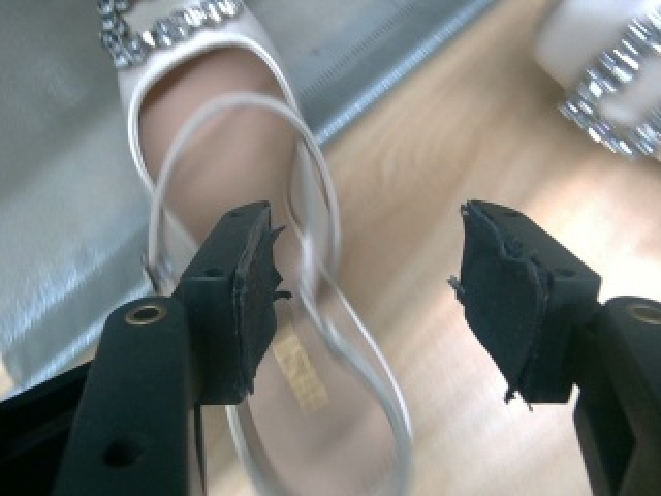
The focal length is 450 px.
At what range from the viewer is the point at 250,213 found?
0.341 feet

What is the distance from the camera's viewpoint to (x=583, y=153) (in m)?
0.208

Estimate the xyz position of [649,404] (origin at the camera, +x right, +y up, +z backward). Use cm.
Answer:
(4.0, -2.0, -5.6)

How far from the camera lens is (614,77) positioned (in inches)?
6.36

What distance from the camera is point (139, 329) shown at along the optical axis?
0.070 m

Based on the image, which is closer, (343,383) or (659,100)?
(659,100)

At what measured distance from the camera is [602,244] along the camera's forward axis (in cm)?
20.1

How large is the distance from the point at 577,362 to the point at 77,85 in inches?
9.95

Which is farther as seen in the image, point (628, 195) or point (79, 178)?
point (79, 178)

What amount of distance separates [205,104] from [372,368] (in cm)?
13.3

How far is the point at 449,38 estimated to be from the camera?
0.220 metres

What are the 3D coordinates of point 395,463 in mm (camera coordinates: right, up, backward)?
(29, -95, -197)

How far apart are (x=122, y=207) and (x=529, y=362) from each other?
0.200 m

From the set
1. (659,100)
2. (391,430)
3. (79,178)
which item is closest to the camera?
(659,100)

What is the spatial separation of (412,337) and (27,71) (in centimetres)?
23.6

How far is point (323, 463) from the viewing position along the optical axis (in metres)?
0.199

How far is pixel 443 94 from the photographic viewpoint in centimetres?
21.7

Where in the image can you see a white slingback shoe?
[211,133]
